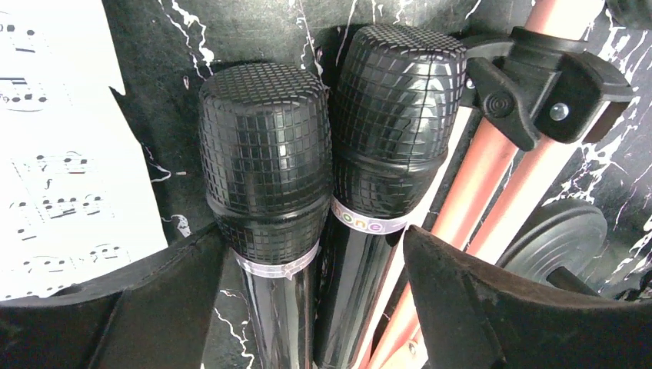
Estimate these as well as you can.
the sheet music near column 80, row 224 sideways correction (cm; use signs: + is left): +9
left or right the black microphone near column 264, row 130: left
